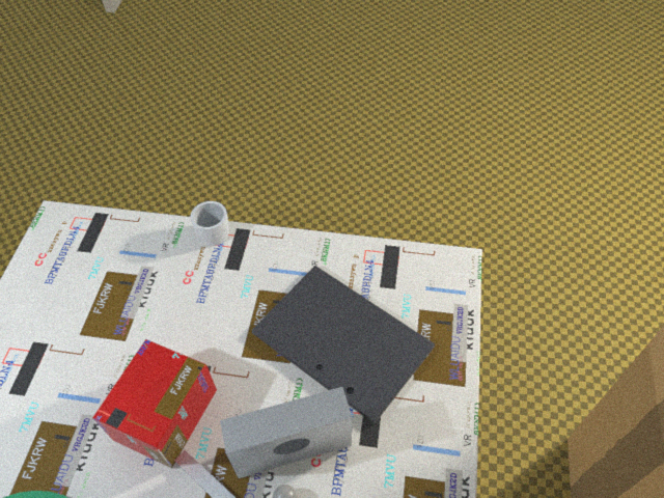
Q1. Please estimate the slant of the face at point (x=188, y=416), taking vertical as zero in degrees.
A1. 0

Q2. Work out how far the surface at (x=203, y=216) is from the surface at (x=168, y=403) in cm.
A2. 32.3

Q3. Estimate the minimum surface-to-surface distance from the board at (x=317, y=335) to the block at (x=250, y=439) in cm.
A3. 1.6

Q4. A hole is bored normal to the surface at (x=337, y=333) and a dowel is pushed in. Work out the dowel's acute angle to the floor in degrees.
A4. 90

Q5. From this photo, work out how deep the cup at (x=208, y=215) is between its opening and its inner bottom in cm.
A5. 4.4

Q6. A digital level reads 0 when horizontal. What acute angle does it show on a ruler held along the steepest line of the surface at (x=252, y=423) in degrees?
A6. 0

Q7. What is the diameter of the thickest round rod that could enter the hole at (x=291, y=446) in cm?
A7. 4.3

